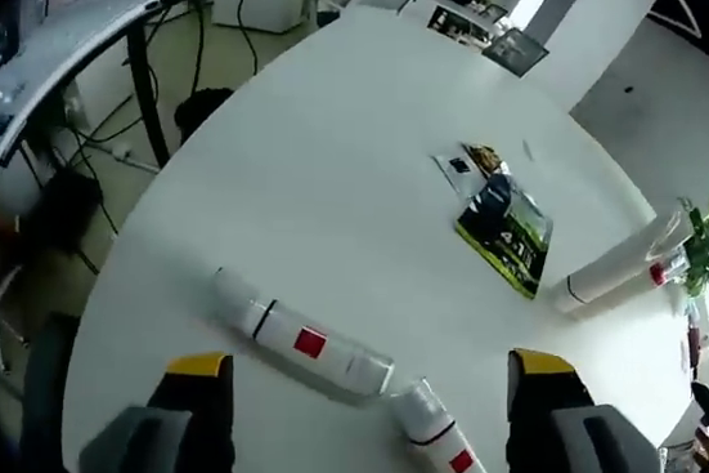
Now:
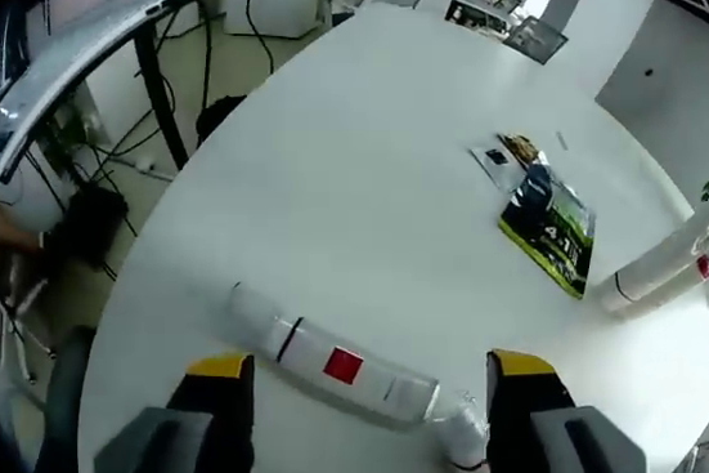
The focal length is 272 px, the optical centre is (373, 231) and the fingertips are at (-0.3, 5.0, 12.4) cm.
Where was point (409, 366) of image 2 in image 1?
[368, 344]
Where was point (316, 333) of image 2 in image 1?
[287, 314]
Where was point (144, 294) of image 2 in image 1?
[130, 278]
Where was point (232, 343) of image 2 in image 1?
[211, 323]
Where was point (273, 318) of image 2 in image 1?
[249, 302]
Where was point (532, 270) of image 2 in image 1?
[485, 270]
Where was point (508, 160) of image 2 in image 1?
[471, 169]
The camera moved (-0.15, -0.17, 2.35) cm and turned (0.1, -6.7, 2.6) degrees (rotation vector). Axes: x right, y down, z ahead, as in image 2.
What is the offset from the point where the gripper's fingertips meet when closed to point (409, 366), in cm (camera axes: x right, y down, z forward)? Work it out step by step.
In image 1: (368, 344)
Lens distortion: too large to triangulate
Estimated depth ≈ 15.0 cm
Right of the camera ≈ 2.2 cm
Down from the camera ≈ 8.2 cm
Offset = (right, down, depth) − fingertips = (2.2, 8.2, 15.0) − (-0.3, 5.0, 12.4) = (2.5, 3.2, 2.6) cm
Between the fingers? no
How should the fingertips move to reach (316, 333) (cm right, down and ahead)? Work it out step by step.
In image 1: (287, 314)
Lens distortion: small
With the camera's turn undone = (287, 314) rotated by (-0.1, 6.7, -2.6) degrees = (325, 315)
Parallax in y = 315 − 333 = -18 px
Pixels from centre = 315 − 231 = 84 px
Depth = (focal length × move down − pixels from centre × move ahead) / parallax = (272 × (-0.17) − 84 × 2.35) / (-18) = (-46.24 − 197.4) / (-18) = -243.64 / (-18) = 13.5 cm
Right of the camera ≈ -3.0 cm
Down from the camera ≈ 5.4 cm
Offset = (right, down, depth) − fingertips = (-3.0, 5.4, 13.5) − (-0.3, 5.0, 12.4) = (-2.7, 0.4, 1.1) cm
Between the fingers? maybe
